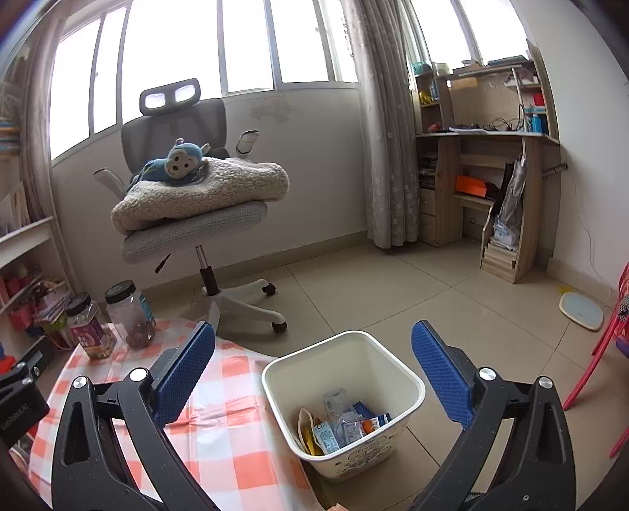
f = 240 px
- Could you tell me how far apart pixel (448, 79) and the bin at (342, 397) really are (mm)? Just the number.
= 1909
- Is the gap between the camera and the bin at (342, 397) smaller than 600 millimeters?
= Yes
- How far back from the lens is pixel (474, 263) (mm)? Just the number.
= 1148
